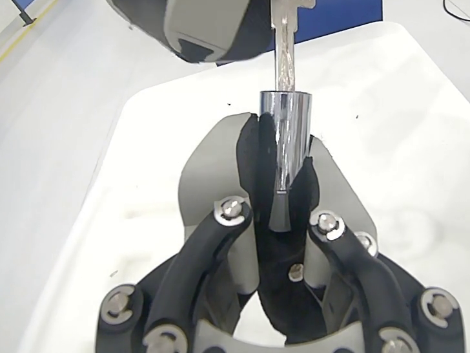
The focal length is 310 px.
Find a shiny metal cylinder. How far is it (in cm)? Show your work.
Position in the image: (289, 110)
Edge pixels: (286, 91), (286, 231)
Apparent size = 231 - 91 = 140 px
True size ≈ 4.6 cm
Depth = focal length * true size / apparent size = 310 * 4.6 / 140 = 10.2 cm
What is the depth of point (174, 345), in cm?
6.0
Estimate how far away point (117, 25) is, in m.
2.704
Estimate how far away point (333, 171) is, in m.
0.102
